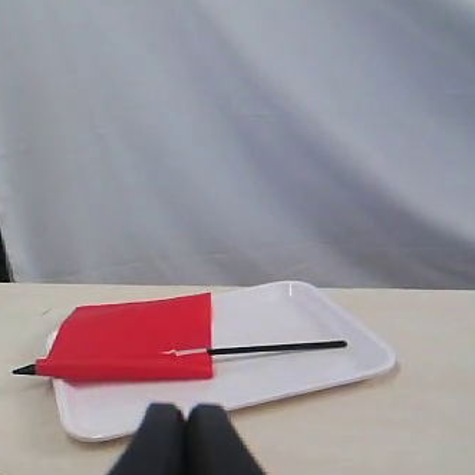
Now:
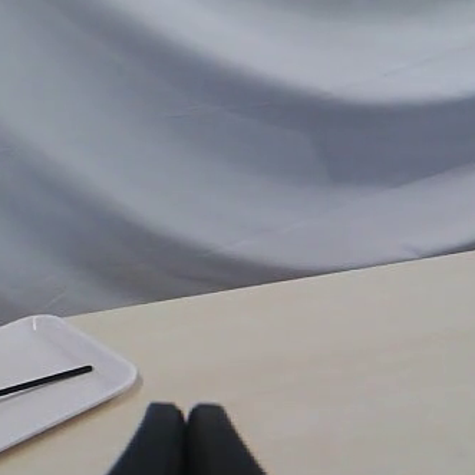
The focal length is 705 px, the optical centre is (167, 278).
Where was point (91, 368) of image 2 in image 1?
[345, 343]
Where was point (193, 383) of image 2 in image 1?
[457, 383]
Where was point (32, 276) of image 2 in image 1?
[278, 241]
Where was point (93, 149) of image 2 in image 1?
[366, 121]
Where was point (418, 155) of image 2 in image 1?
out of view
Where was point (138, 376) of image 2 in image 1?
[396, 363]
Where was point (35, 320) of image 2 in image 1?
[291, 286]
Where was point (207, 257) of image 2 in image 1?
[469, 251]
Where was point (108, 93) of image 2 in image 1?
[393, 64]
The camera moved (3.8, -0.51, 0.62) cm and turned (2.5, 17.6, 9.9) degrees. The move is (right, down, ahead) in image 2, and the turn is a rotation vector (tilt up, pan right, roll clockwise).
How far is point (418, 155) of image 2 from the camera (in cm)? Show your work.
Same point in image 1: out of view, so can't triangulate
Estimated depth ≈ 122.2 cm
